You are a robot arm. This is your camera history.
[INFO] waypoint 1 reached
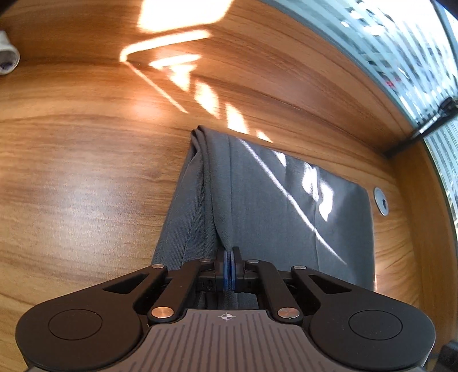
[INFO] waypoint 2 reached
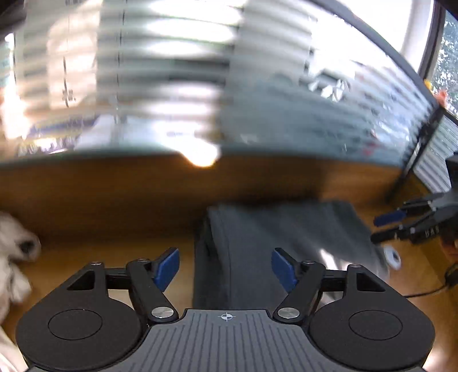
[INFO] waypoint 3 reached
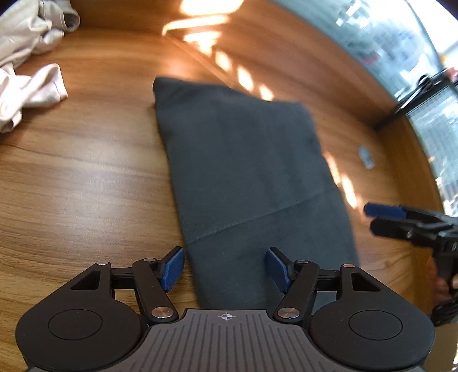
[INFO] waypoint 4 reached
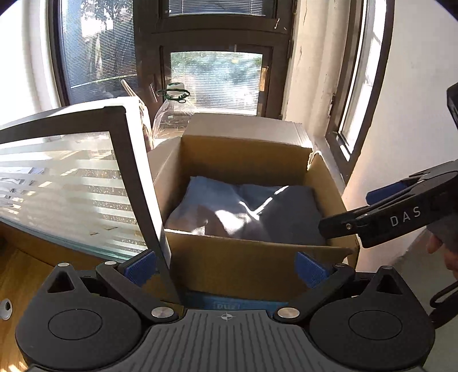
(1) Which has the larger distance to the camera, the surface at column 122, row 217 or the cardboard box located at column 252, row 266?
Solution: the cardboard box located at column 252, row 266
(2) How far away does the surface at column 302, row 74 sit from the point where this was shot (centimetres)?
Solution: 75.1 cm
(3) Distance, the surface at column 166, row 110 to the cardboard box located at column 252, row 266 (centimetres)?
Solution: 43.3 cm
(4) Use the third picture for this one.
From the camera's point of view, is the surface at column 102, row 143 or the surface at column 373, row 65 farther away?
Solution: the surface at column 373, row 65
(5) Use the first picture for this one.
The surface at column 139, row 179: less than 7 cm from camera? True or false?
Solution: false
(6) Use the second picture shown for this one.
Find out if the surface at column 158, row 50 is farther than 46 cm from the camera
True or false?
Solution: false
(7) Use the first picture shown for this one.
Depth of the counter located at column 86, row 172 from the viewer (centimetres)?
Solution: 14.7 cm
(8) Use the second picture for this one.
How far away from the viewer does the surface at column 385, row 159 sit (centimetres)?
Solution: 40.2 cm
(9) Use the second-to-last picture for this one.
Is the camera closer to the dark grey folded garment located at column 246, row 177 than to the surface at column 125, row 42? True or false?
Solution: true
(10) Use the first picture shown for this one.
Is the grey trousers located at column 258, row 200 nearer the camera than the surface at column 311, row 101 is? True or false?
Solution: true
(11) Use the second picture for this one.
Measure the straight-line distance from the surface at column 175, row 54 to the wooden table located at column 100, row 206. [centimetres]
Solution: 21.0 cm
